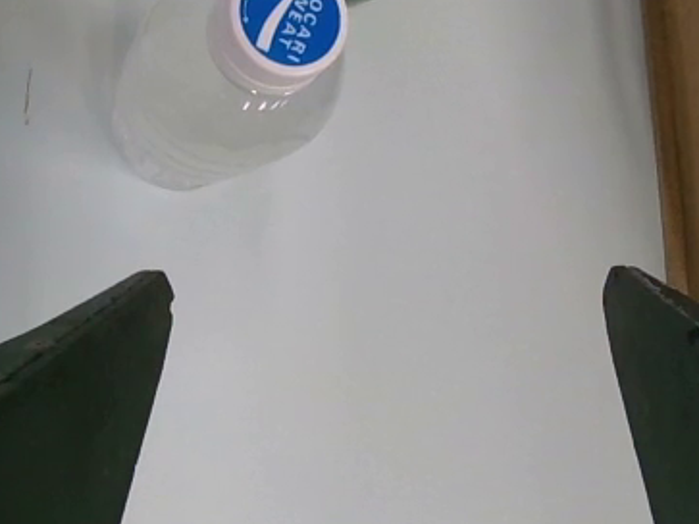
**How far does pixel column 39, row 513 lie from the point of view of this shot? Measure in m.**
Its depth is about 0.101 metres.

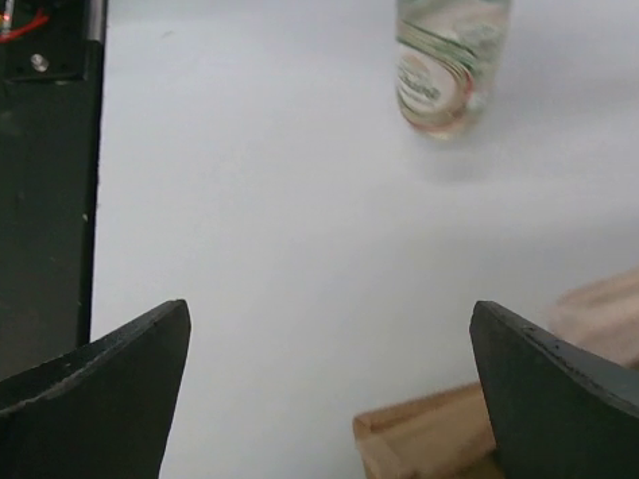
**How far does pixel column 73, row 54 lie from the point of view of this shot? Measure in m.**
Its depth is about 0.490 metres.

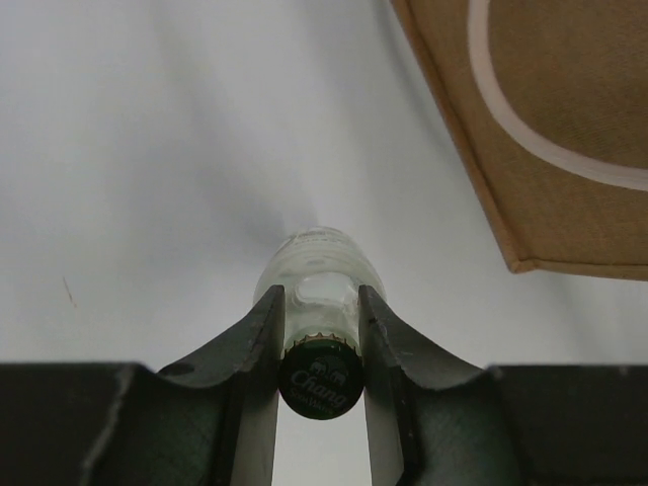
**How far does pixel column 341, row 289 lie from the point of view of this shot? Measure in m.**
Its depth is about 0.157 metres.

